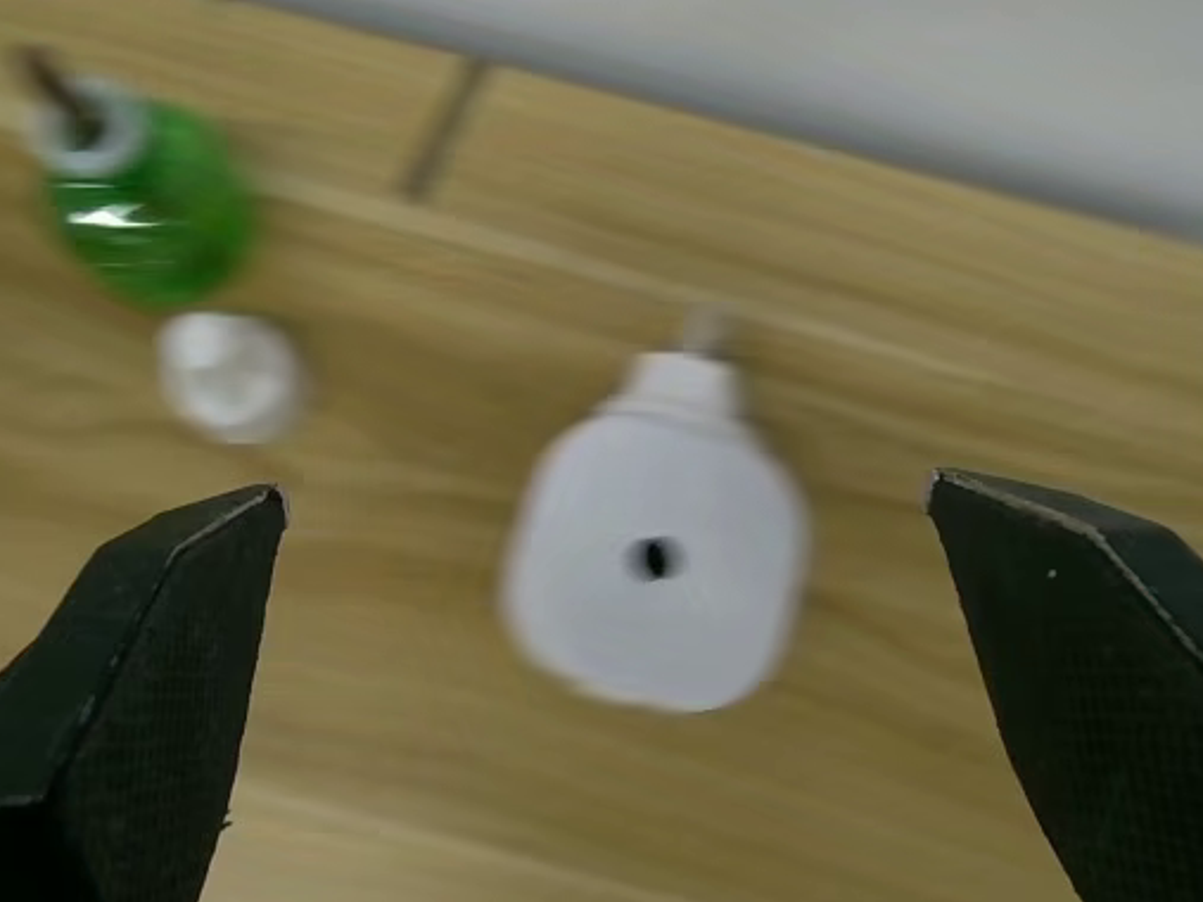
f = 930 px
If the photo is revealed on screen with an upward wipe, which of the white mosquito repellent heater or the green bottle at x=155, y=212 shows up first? the white mosquito repellent heater
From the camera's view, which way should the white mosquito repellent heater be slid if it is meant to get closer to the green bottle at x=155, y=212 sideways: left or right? left
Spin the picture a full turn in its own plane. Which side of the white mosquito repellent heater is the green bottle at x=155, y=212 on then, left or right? left
